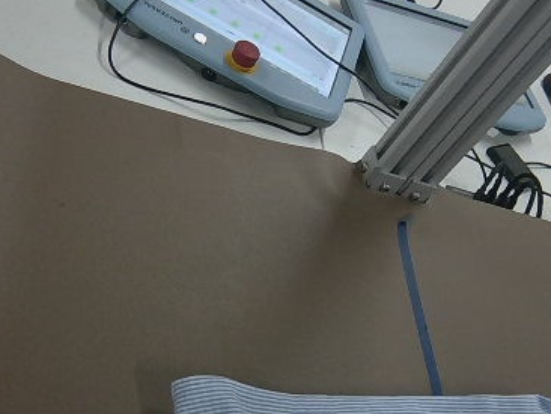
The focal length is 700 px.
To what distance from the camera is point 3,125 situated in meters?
0.483

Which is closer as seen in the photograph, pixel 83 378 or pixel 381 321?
pixel 83 378

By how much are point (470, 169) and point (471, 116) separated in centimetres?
37.1

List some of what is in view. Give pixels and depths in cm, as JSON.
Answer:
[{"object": "aluminium post", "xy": [499, 47], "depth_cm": 50.6}]

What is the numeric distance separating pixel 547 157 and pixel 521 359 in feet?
1.763

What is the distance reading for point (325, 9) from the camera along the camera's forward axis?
3.044 feet

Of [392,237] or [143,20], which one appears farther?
[143,20]

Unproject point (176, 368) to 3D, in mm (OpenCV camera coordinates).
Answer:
(-60, 98, 424)

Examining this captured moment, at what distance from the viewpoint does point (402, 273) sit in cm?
56.7

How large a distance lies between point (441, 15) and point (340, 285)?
68.3 cm

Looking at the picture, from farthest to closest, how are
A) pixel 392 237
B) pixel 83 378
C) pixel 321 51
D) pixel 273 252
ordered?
1. pixel 321 51
2. pixel 392 237
3. pixel 273 252
4. pixel 83 378

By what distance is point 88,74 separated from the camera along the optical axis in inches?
27.82

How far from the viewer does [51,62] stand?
69.5 cm

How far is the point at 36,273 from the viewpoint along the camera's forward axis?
1.390ft

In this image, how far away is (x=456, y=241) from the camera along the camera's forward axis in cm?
62.4

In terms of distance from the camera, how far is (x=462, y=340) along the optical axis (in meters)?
0.549

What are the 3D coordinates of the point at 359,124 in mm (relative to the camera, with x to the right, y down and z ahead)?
(102, -100, 858)
